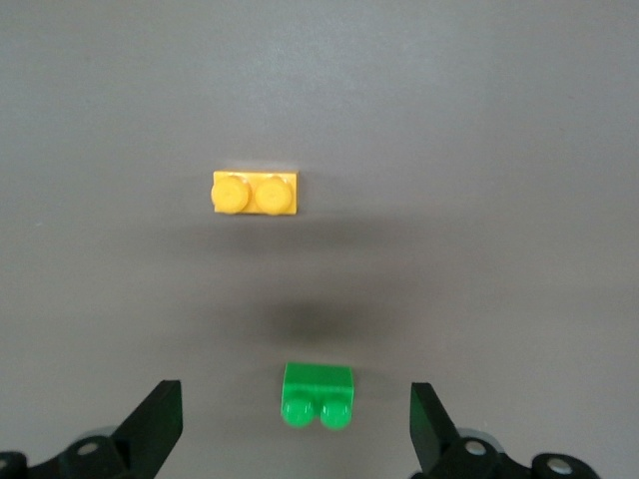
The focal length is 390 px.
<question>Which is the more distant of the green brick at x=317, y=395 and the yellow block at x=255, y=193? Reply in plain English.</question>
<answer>Ranking the green brick at x=317, y=395 and the yellow block at x=255, y=193 by depth, the farther comes out as the green brick.</answer>
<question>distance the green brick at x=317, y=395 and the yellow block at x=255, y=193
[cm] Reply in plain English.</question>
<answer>As the crow flies, the green brick at x=317, y=395 to the yellow block at x=255, y=193 is 18.1 cm.</answer>
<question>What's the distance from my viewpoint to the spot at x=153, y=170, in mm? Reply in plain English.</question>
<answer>The spot at x=153, y=170 lies at roughly 322 mm from the camera.</answer>
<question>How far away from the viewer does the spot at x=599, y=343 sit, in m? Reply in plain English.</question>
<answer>In this image, the depth of the spot at x=599, y=343 is roughly 0.372 m.</answer>
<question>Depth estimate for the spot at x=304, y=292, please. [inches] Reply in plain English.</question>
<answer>The camera sees the spot at x=304, y=292 at a depth of 13.9 in.</answer>
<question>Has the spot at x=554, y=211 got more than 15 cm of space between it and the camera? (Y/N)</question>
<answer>Y</answer>
